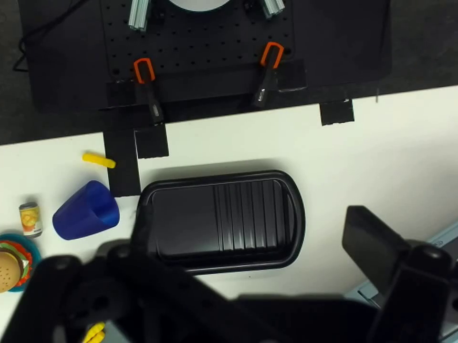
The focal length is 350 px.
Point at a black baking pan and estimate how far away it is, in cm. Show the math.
Pixel: (184, 218)
Edge pixels: (214, 176), (223, 272)
Apparent size = sqrt((223 - 214)^2 + (272 - 176)^2) = 96 px
Physical size: about 15.1 cm
Distance from the camera = focal length * physical size / apparent size = 350 * 15.1 / 96 = 55.1 cm
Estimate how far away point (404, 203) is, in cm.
54.1
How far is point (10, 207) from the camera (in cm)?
58.4
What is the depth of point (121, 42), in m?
0.578
